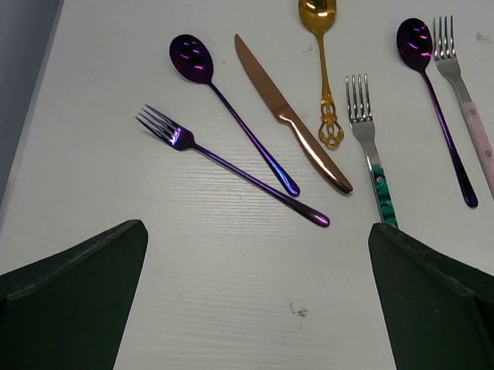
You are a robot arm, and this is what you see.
With respect to the fingers, the teal-handled fork @ [359, 111] is located on the right.
To be level with the copper knife @ [281, 109], the gripper must still advance 234 mm.
The shiny purple fork @ [165, 129] lies to the gripper's left.
Lining my fingers up with the gold spoon @ [317, 0] takes a sideways move of 53 mm right.
The left-right offset of the copper knife @ [281, 109] with respect to the end effector is 14 mm right.
